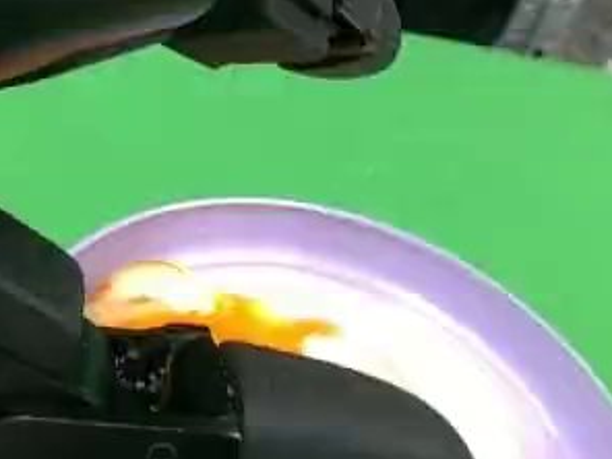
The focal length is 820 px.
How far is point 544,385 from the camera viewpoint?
28.3cm

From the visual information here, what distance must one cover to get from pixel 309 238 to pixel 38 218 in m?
0.103

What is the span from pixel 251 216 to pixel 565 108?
0.308 meters

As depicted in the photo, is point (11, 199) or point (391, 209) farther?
point (391, 209)

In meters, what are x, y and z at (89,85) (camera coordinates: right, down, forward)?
(-0.105, -0.070, 0.389)

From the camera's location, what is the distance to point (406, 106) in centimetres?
46.8

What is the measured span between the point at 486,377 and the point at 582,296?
3.92 inches

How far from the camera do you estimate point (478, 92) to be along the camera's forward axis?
0.511 metres

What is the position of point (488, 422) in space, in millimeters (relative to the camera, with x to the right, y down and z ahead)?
(60, 64, 274)

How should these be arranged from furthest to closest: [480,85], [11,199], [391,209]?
[480,85] > [391,209] > [11,199]

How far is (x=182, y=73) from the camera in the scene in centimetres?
42.5

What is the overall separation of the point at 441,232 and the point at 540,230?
5.7 cm

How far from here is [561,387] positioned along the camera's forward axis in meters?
0.280

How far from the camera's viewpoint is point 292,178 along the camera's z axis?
0.376 metres

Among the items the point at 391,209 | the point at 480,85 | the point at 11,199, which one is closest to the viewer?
the point at 11,199

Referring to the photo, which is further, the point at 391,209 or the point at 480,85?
the point at 480,85

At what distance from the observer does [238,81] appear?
43.7 cm

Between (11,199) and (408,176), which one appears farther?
(408,176)

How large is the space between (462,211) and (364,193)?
48 mm

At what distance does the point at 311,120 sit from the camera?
0.425 m

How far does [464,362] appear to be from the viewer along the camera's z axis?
0.951 feet

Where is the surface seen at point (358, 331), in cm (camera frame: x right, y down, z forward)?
(1.8, 3.5, 28.5)

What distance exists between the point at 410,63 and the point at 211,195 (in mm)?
219
